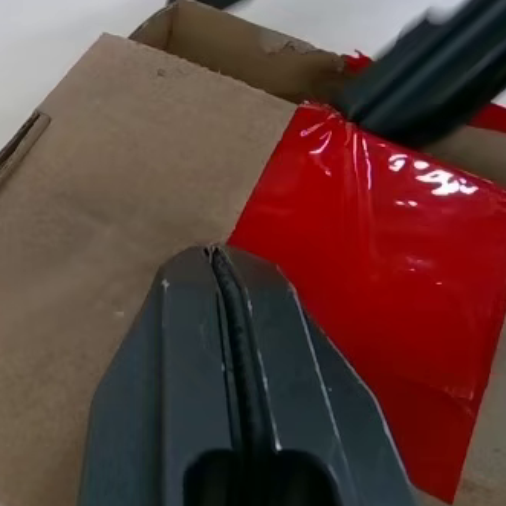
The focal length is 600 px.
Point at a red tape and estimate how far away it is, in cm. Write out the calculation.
Location: (398, 248)
Edge pixels: (233, 235), (492, 352)
Span in pixels = √((492 − 233)² + (352 − 235)²) = 284 px
Actual span ≈ 4.6 cm
Distance = focal length × actual span / span in pixels = 600 × 4.6 / 284 = 9.7 cm
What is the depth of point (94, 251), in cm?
10.6
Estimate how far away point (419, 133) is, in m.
0.124
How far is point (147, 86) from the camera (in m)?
0.123
